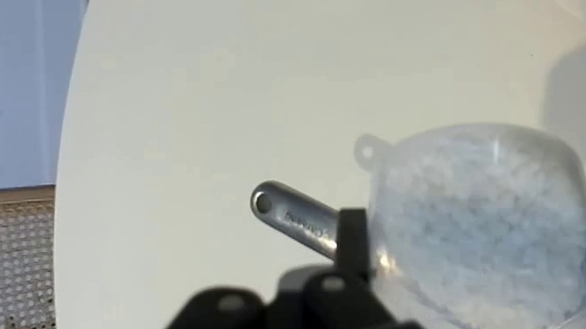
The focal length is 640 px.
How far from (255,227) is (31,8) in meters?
1.852

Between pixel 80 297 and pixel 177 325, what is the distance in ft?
2.357

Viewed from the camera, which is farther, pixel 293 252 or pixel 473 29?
pixel 293 252

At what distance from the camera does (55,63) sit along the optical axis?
7.203 ft

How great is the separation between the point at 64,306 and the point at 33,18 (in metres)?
1.586

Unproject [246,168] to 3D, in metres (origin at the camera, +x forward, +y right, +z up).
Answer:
(0.574, -0.040, -0.003)

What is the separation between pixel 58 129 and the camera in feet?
7.180

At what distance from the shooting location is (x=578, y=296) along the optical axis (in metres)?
0.144

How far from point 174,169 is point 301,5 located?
0.221 metres

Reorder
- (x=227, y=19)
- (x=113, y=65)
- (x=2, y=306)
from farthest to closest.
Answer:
(x=2, y=306)
(x=113, y=65)
(x=227, y=19)

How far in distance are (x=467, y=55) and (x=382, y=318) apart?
0.338m

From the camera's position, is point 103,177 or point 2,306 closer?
point 103,177

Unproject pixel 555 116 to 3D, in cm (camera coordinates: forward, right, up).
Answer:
(37.6, 15.8, 2.9)

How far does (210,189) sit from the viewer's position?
611mm

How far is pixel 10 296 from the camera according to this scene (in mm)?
1072

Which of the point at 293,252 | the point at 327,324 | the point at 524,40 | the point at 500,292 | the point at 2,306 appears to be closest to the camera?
the point at 327,324

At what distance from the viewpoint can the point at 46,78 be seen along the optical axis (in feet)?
7.124

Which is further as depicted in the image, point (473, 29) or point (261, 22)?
point (261, 22)

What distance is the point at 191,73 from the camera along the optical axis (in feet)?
2.066

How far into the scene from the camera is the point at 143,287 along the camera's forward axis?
68.9 cm

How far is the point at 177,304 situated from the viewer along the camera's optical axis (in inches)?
25.46

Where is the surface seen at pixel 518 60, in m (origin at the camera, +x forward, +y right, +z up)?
(0.392, 0.141, 0.065)

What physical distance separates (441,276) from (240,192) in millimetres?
440
